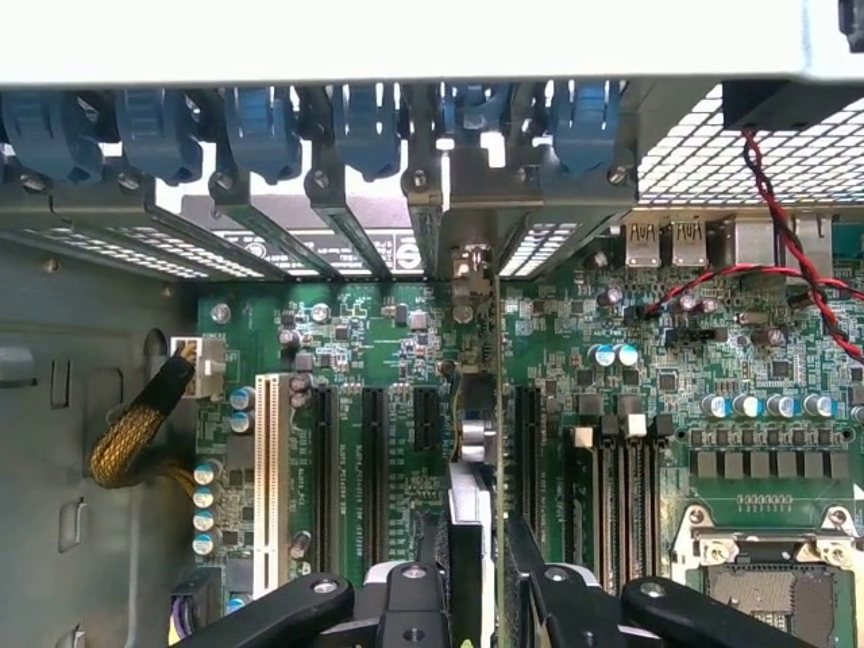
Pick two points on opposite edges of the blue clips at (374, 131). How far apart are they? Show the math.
True size ≈ 1.2 cm
Endpoints: (335, 135), (397, 129)
Size in pixels = sqrt((397 - 335)^2 + (135 - 129)^2) = 62 px
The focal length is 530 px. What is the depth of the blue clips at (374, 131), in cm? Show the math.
Depth = focal length * true size / size in pixels = 530 * 1.2 / 62 = 10.3 cm
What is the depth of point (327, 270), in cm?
19.9
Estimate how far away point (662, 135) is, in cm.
12.5
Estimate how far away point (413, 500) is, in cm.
21.5
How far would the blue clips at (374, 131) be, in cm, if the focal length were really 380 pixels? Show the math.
Depth = focal length * true size / size in pixels = 380 * 1.2 / 62 = 7.4 cm
